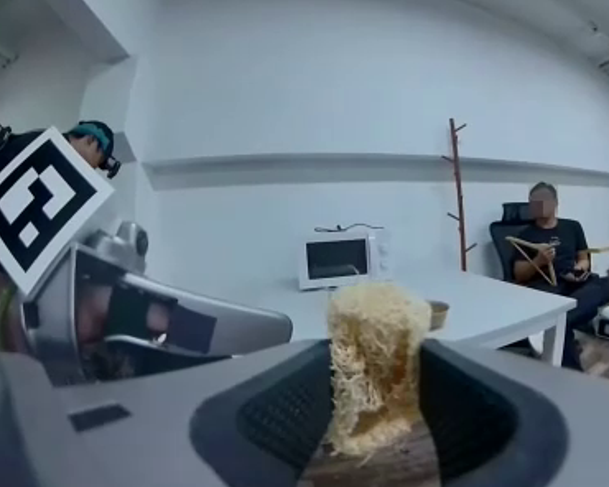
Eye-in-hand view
How far off is pixel (320, 109) from whoever took this picture?
[A] 39 cm
[B] 60 cm
[C] 141 cm
[D] 92 cm
C
The loofah scrubber @ (371, 351) and pixel (453, 143): distance?
[A] 167 cm
[B] 87 cm
A
Camera-to-pixel (381, 86) range?
[A] 140 cm
[B] 196 cm
A
Guess how far the loofah scrubber @ (371, 351) is from the lens.
[A] 5 cm
[B] 38 cm
[C] 10 cm
[D] 20 cm
C
What distance is pixel (325, 142) from the camera at?
[A] 78 cm
[B] 142 cm
[C] 43 cm
B
